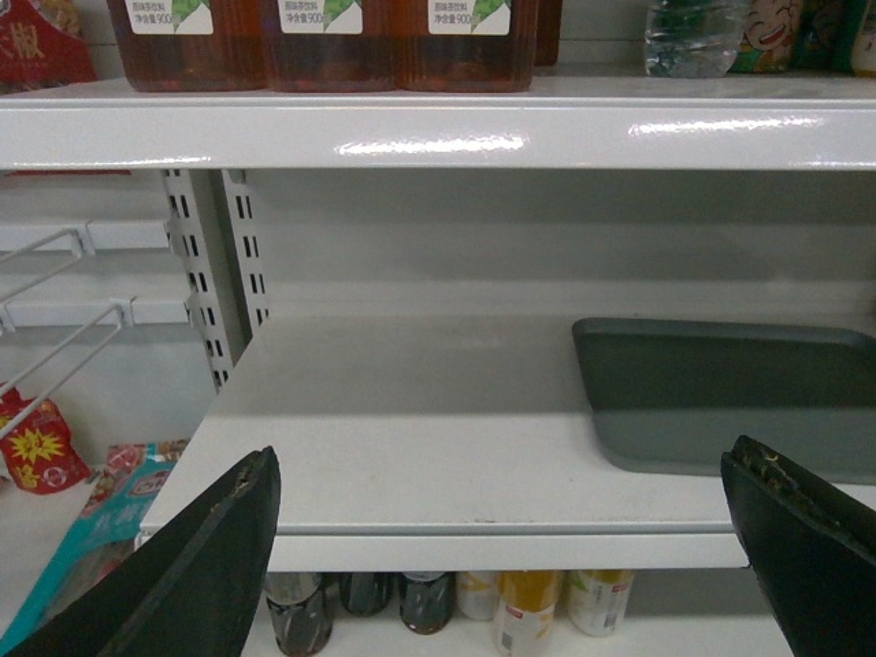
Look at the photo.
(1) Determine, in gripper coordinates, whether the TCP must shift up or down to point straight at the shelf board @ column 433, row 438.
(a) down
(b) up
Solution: a
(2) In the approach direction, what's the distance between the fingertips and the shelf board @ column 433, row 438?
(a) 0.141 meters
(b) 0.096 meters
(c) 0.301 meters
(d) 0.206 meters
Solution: c
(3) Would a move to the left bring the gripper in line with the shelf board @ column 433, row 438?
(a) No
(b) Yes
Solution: b
